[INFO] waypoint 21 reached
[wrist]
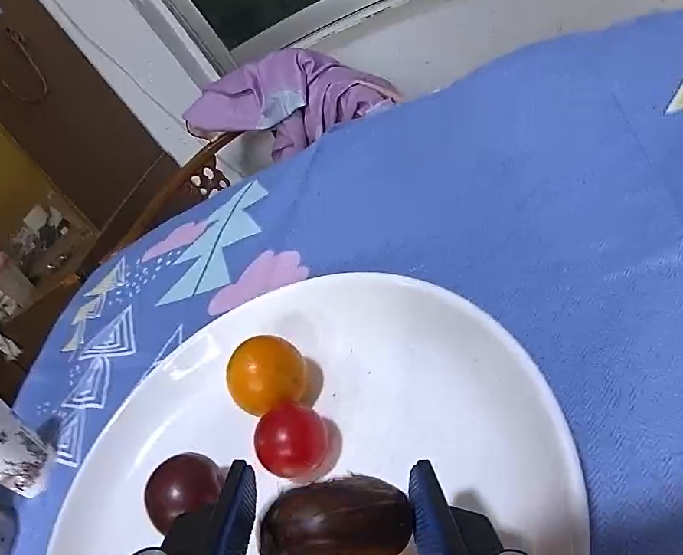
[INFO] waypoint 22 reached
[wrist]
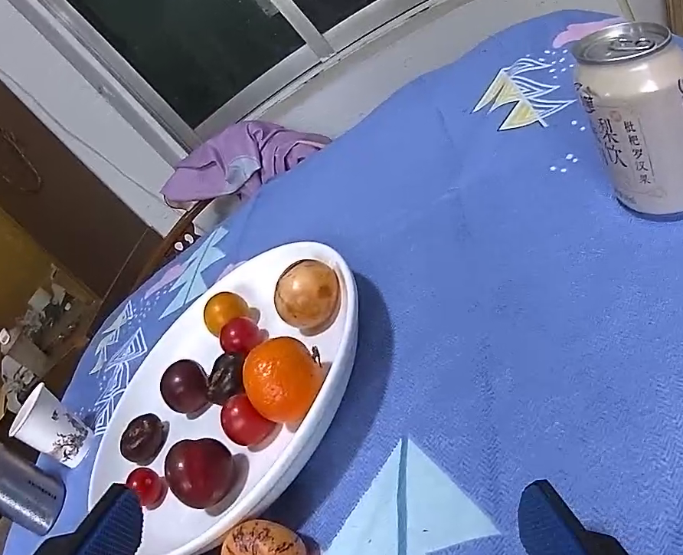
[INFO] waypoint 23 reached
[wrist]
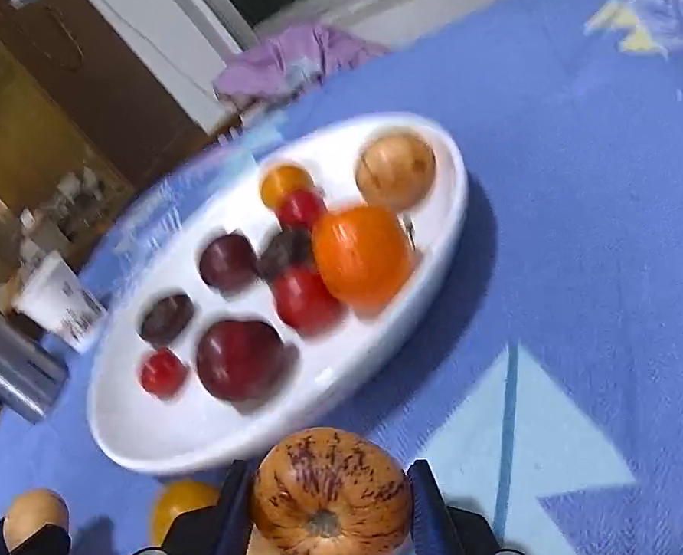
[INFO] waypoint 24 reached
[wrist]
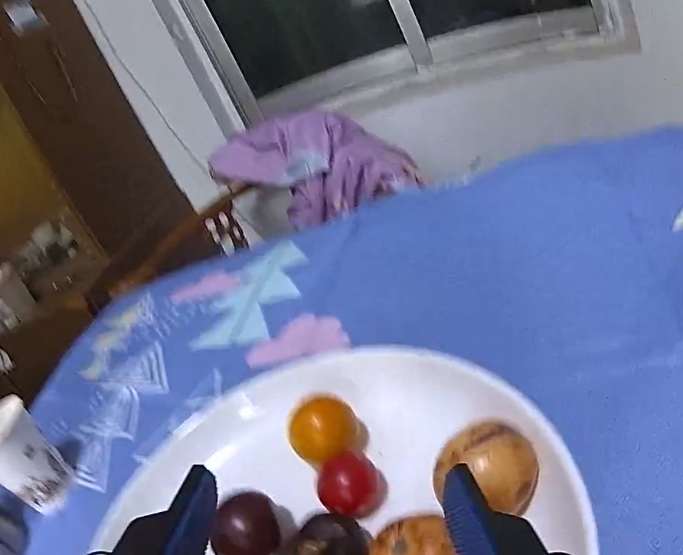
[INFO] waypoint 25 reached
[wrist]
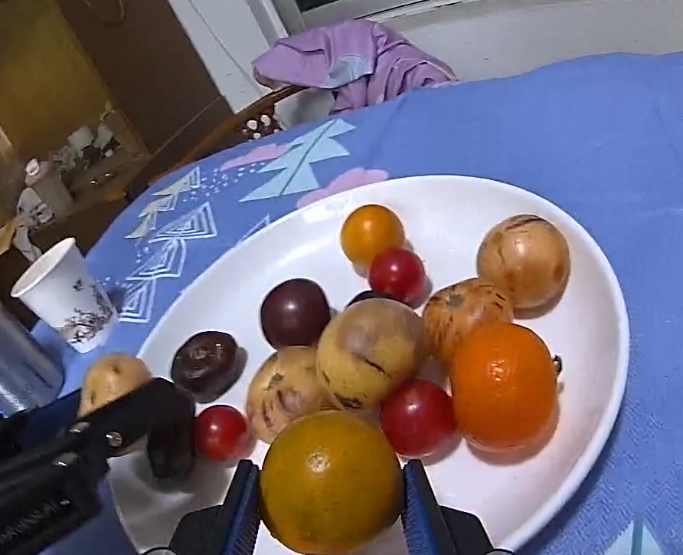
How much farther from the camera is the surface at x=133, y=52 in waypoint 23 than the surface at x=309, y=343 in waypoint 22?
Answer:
1.001 m
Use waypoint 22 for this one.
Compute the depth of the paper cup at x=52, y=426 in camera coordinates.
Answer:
0.417 m
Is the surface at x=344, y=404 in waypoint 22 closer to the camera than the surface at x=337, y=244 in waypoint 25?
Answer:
Yes
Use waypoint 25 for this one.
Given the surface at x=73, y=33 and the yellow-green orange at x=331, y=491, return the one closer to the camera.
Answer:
The yellow-green orange at x=331, y=491
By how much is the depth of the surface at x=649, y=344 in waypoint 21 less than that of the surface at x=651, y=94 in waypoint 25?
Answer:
0.186 m
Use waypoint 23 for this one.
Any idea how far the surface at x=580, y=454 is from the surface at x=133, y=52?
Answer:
1.606 m
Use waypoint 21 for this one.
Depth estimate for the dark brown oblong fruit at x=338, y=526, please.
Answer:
0.106 m
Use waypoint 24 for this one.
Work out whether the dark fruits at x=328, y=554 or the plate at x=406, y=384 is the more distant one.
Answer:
The plate
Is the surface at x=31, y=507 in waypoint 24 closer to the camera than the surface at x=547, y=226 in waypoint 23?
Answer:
No
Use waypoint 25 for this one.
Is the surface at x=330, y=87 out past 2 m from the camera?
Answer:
No
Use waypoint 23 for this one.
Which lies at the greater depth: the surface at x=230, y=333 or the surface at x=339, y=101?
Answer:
The surface at x=339, y=101
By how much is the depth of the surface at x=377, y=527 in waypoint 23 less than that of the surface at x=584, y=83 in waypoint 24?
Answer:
0.940 m
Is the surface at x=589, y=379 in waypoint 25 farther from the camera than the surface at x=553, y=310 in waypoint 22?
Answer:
No
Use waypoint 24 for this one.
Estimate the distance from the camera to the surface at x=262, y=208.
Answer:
1.298 m
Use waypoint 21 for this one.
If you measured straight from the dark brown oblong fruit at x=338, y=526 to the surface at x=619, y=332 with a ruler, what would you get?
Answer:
0.134 m
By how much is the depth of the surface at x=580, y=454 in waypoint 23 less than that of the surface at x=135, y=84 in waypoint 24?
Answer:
1.117 m
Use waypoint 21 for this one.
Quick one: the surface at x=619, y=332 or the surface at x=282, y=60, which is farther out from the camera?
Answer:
The surface at x=282, y=60
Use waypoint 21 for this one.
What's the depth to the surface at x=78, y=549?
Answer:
0.196 m
